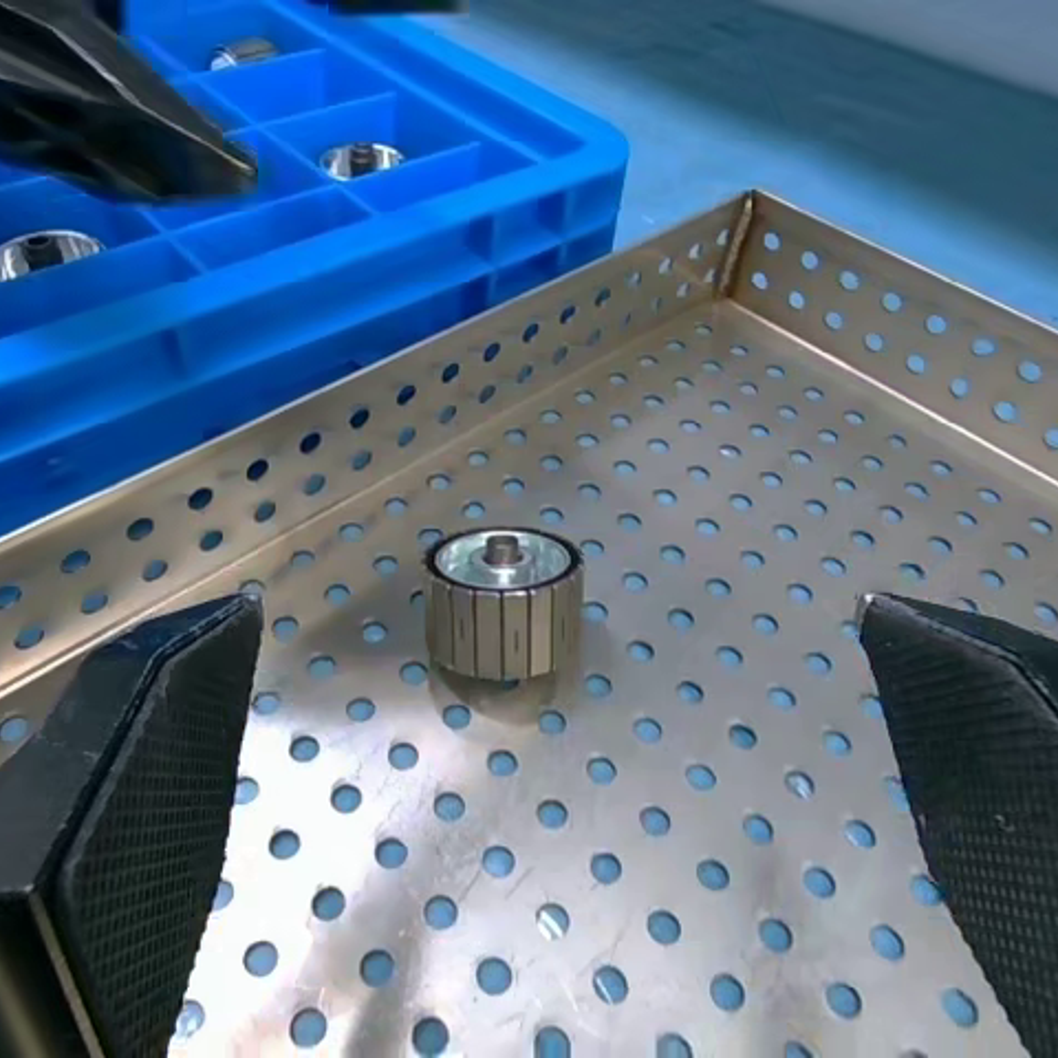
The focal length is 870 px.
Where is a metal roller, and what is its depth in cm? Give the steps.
Pixel: (501, 585)
Endpoints: (428, 605), (580, 605)
Apparent size = 580 - 428 = 152 px
True size ~ 3.1 cm
Distance = focal length * true size / apparent size = 870 * 3.1 / 152 = 17.7 cm
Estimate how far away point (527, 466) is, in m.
0.242
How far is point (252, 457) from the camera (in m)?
0.197
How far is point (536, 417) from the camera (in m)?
0.256
